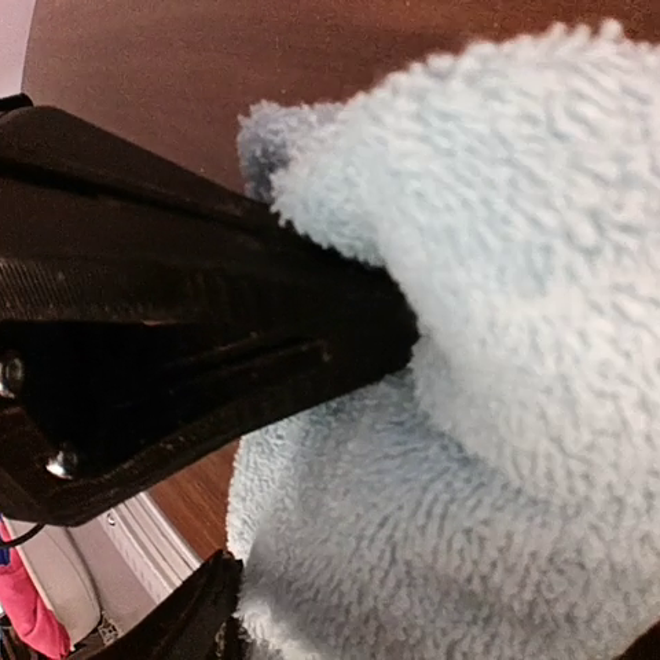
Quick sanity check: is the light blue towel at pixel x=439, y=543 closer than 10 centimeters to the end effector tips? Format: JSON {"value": true}
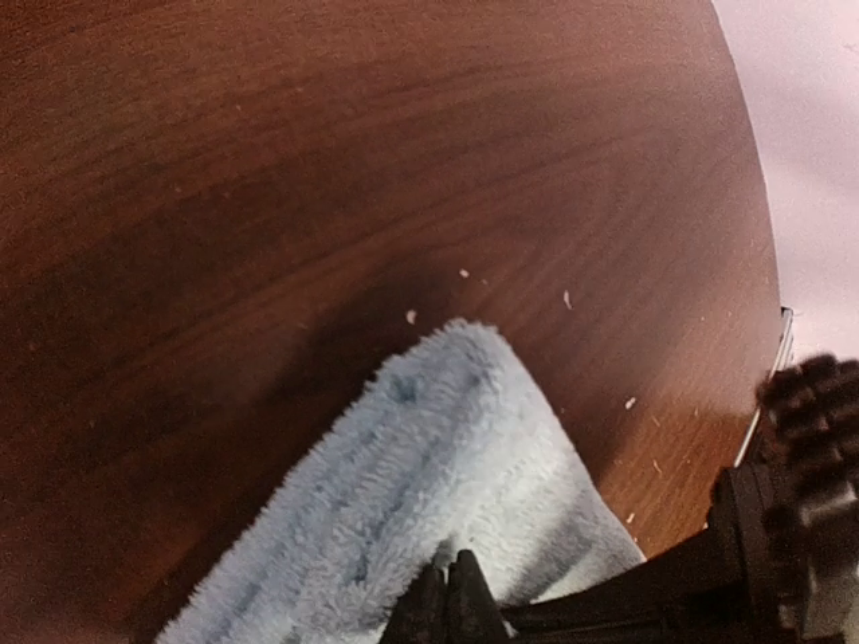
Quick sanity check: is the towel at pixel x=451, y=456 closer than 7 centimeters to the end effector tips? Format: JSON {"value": true}
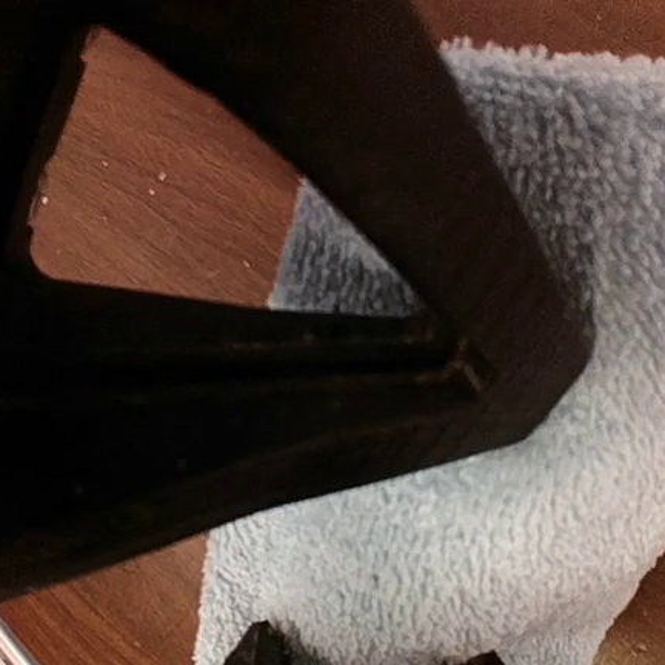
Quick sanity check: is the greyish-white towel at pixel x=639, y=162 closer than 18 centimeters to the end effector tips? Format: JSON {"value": true}
